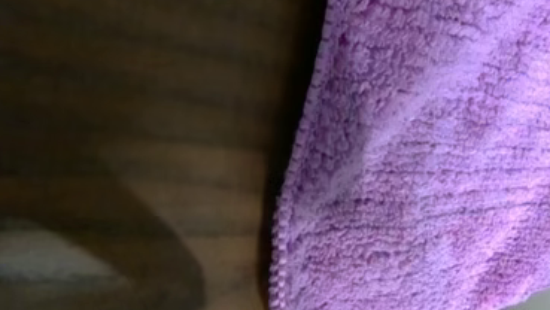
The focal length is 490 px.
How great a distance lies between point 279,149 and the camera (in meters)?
0.10

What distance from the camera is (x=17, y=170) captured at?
0.241 ft

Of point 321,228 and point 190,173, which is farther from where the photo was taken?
point 321,228

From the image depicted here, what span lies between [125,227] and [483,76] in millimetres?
97

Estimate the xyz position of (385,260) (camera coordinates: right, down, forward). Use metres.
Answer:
(0.030, 0.029, 0.129)

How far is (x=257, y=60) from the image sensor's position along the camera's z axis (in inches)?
3.55

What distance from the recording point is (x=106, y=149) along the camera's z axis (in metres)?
0.08

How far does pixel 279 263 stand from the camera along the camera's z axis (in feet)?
0.34

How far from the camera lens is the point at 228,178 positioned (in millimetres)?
96

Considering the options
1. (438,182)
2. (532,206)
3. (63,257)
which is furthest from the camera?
(532,206)

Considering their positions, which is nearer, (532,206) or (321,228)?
(321,228)

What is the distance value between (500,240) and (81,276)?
147 mm

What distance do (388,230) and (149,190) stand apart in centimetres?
6.6

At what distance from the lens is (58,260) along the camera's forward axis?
8.2cm

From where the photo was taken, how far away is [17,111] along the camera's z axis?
7.1 cm

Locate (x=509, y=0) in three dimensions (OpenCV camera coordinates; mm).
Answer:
(57, -37, 116)

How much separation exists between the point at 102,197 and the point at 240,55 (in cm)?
3.4

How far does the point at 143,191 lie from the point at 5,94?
0.03 metres

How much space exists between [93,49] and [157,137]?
17 millimetres

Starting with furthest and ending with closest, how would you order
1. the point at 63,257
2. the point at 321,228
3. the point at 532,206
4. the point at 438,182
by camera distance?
the point at 532,206 > the point at 438,182 > the point at 321,228 > the point at 63,257

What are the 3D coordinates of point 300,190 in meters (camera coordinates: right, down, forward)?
(0.005, 0.007, 0.102)

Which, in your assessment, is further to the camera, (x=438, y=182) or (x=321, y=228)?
(x=438, y=182)

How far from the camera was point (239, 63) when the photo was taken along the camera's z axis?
88 millimetres
